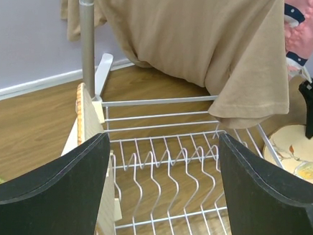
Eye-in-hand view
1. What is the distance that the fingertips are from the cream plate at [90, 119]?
Roughly 236 mm
